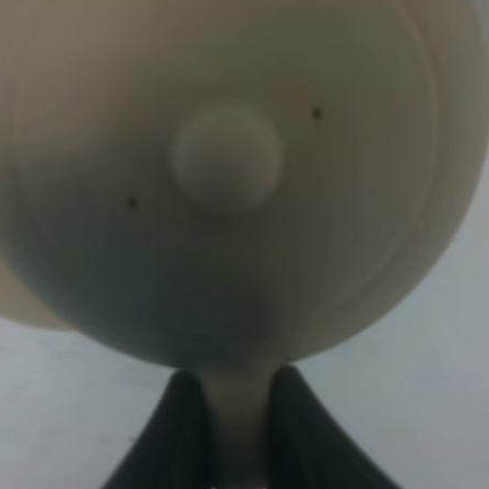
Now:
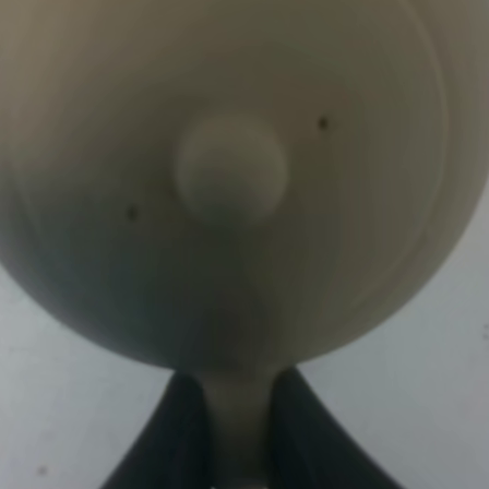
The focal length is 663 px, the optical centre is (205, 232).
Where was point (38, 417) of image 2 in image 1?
out of view
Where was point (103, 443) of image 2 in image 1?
out of view
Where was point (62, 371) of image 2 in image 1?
out of view
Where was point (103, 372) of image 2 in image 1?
out of view
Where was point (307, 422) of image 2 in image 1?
on the gripper
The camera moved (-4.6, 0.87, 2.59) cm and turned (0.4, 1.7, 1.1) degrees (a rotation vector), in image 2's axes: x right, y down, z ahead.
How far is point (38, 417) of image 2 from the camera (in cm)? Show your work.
Same point in image 1: out of view, so can't triangulate
Estimated depth ~ 17.5 cm
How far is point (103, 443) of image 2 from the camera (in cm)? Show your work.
Same point in image 1: out of view, so can't triangulate
Estimated depth ~ 17.9 cm
